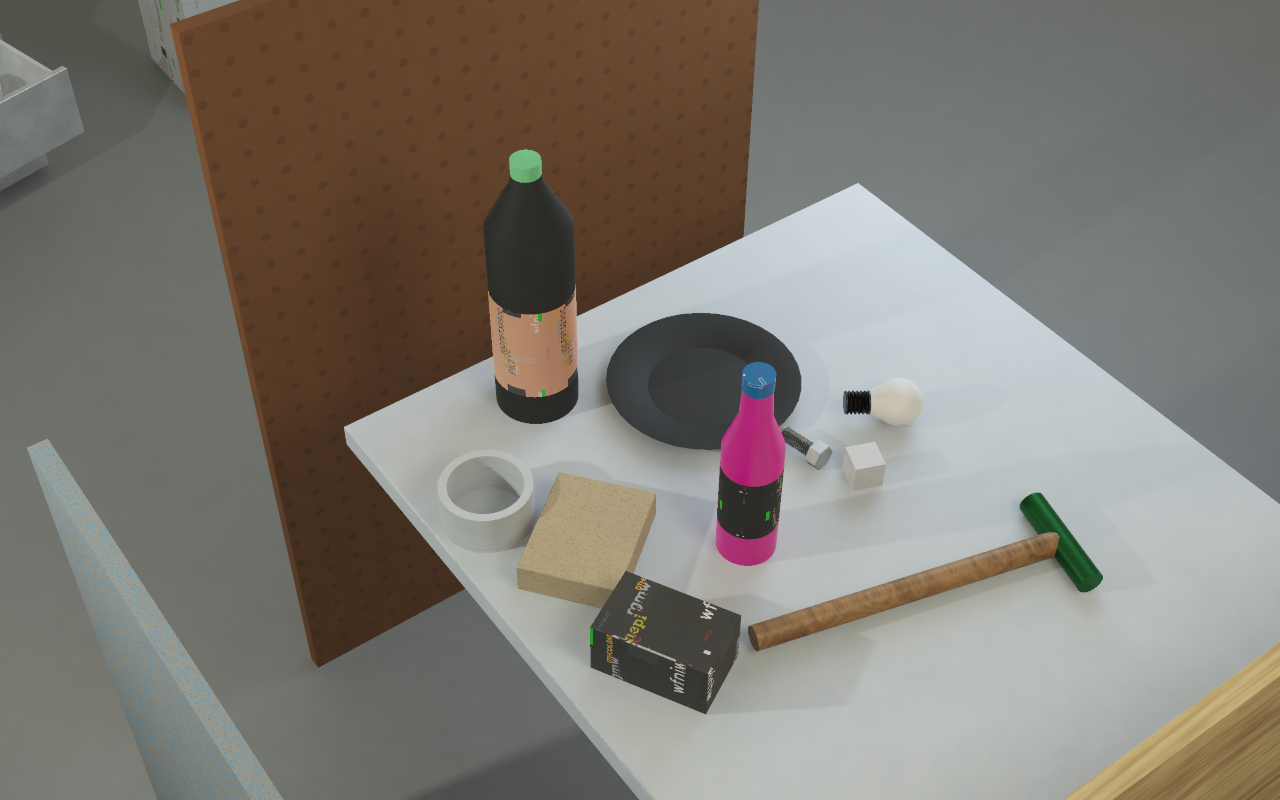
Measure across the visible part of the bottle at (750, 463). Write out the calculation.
Actual size ≈ 5.9 cm
Endpoints: (720, 461), (783, 466)
Apparent size = √((783 − 720)² + (466 − 461)²) = 63 px
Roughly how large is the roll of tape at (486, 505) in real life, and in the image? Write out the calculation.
Actual size ≈ 10.5 cm
Endpoints: (483, 450), (489, 552)
Apparent size = √((489 − 483)² + (552 − 450)²) = 102 px
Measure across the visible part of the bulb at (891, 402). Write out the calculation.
Actual size ≈ 8.1 cm
Endpoints: (843, 402), (922, 402)
Apparent size = 922 − 843 = 79 px
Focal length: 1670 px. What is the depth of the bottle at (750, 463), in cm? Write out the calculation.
Distance from the camera = focal length × actual size / apparent size = 1670 × 5.9 / 63 = 156.4 cm
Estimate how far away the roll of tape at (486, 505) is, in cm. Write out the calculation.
Distance from the camera = focal length × actual size / apparent size = 1670 × 10.5 / 102 = 171.9 cm
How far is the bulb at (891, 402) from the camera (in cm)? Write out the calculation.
Distance from the camera = focal length × actual size / apparent size = 1670 × 8.1 / 79 = 171.2 cm
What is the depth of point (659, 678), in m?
1.49
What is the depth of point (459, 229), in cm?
199.8
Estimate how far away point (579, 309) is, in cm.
222.3
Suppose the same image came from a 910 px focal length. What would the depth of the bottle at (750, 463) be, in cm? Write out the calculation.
Distance from the camera = focal length × actual size / apparent size = 910 × 5.9 / 63 = 85.2 cm
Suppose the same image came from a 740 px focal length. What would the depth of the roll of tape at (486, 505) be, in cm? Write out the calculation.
Distance from the camera = focal length × actual size / apparent size = 740 × 10.5 / 102 = 76.2 cm
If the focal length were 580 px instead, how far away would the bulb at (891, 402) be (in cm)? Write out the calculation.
Distance from the camera = focal length × actual size / apparent size = 580 × 8.1 / 79 = 59.5 cm
